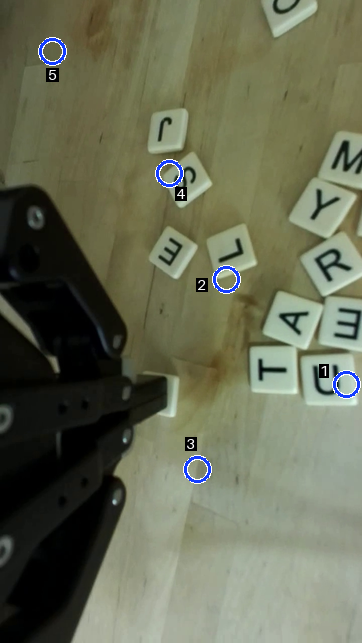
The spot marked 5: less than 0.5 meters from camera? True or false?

true

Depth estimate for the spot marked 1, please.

roughly 0.136 meters

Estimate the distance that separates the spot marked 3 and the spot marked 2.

roughly 0.085 meters

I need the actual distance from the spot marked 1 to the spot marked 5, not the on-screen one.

roughly 0.243 meters

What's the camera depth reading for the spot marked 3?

roughly 0.164 meters

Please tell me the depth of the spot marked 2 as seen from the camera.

roughly 0.163 meters

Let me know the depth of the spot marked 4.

roughly 0.173 meters

